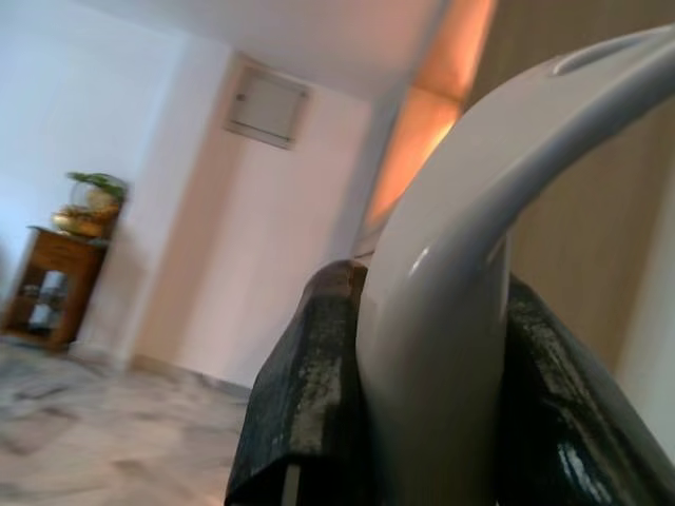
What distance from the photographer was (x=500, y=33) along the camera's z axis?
2.597 feet

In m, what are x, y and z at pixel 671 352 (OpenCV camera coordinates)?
(0.600, 0.189, 0.762)

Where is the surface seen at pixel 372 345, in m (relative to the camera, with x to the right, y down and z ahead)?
(0.005, 0.014, 0.059)

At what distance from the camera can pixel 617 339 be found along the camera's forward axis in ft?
2.777

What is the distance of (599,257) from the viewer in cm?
83.4

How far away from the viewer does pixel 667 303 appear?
2.604 ft

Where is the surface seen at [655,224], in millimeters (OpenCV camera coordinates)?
(625, -47, 832)

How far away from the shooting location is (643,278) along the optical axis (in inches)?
32.72

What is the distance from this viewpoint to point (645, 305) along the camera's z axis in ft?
2.713

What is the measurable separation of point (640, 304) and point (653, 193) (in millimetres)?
219

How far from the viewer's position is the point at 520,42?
2.603 feet

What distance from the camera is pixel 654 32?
67mm

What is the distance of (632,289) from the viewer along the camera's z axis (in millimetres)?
837

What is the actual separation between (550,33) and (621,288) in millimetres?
514
